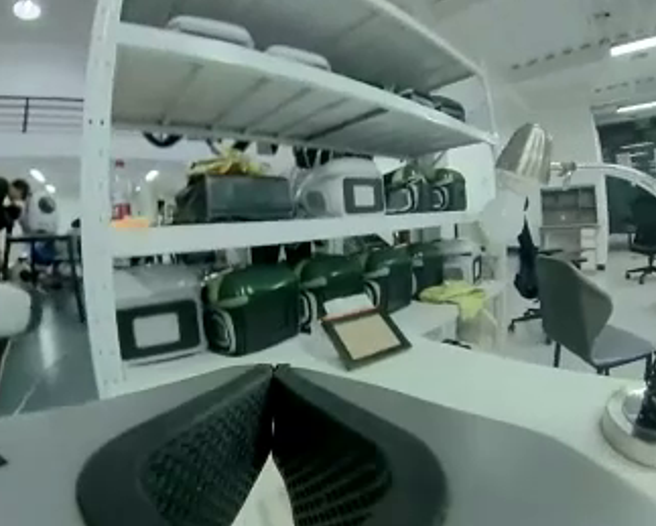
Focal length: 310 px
- Identify whichever of the spot at pixel x=429, y=66 and the spot at pixel x=441, y=43 lies farther from the camera.
= spot at pixel x=429, y=66
- Taking the spot at pixel x=392, y=285 as the reference, how far behind it is the spot at pixel x=19, y=57 in depth? Use metres. Leave out the unit.
= 1.82
- What distance separates the spot at pixel x=502, y=265 from the camera? Use metres. Leave out the unit.
= 1.75
- How far off is the spot at pixel x=19, y=57 from the spot at pixel x=470, y=43? Use metres. Leave out the unit.
= 7.32
- Length of the straight line joining the spot at pixel x=518, y=350 and the spot at pixel x=441, y=43? Use metres. Leave out the unit.
= 2.18
- the depth at the spot at pixel x=470, y=43? Use metres. Leave out the unit.
= 2.74
- i need the depth for the spot at pixel x=518, y=350
Use metres. Leave out the unit.
= 2.23
